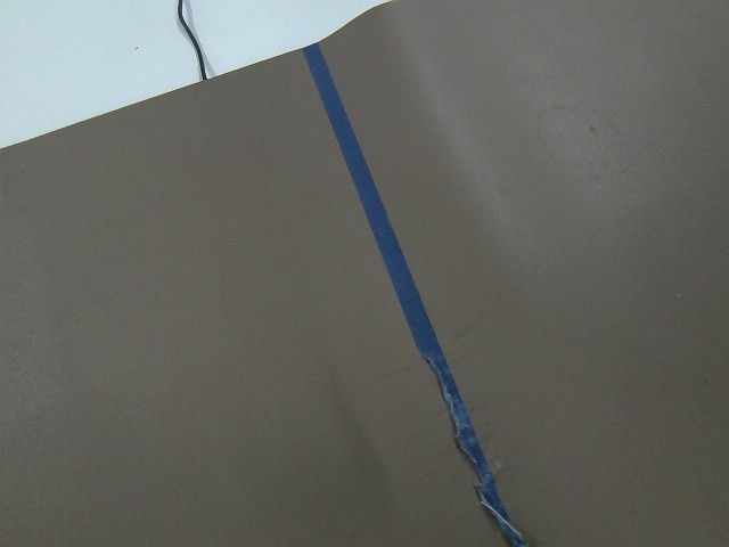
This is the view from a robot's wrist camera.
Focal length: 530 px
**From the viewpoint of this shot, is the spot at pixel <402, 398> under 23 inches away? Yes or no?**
Yes.

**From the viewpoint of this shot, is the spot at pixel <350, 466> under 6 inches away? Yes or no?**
No.

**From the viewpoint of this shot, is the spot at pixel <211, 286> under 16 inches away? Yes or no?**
Yes.

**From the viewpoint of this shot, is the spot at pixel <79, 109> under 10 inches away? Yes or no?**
No.

